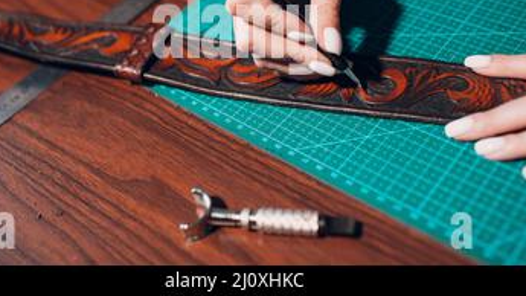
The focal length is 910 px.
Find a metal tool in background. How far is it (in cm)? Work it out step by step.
Location: (266, 220)
Endpoints: (182, 223), (360, 226)
Span in the image = √((360 − 182)² + (226 − 223)²) = 178 px
Real span ≈ 11.5 cm
Distance from the camera = focal length × real span / span in the image = 910 × 11.5 / 178 = 58.8 cm
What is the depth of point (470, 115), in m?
0.63
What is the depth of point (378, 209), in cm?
59.8
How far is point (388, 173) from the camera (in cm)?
61.3
